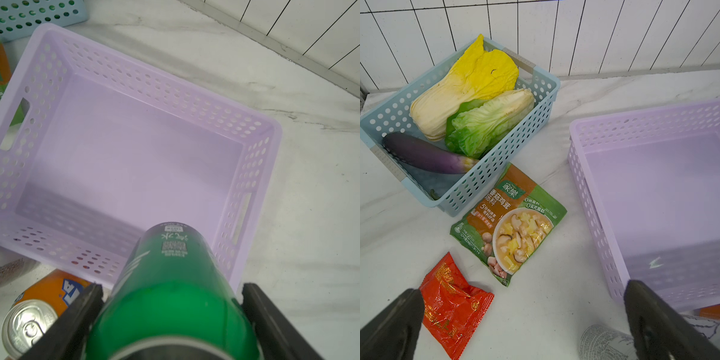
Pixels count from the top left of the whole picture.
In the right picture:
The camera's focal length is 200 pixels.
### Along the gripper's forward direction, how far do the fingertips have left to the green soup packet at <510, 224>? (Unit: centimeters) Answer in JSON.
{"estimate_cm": 19}

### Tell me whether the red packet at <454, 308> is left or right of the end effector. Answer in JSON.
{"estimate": "left"}

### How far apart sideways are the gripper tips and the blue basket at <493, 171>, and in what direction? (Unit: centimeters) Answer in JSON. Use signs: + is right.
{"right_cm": -3}

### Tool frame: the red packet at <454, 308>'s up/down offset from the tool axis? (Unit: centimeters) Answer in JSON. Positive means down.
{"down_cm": 17}

